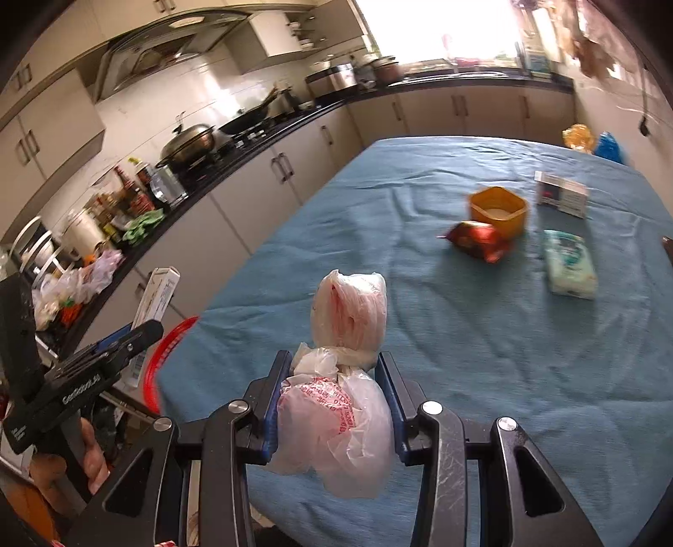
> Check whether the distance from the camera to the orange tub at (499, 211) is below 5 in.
nope
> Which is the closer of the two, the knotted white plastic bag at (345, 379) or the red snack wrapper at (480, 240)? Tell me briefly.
That would be the knotted white plastic bag.
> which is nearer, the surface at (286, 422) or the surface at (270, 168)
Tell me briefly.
It looks like the surface at (286, 422) is nearer.
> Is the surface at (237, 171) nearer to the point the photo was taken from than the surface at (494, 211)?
nope
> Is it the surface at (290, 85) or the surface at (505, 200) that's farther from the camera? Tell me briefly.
It's the surface at (290, 85).
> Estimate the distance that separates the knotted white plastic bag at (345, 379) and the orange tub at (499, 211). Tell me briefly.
It comes to 11.2 in.
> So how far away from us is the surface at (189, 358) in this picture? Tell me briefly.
I'd estimate 11.1 in.
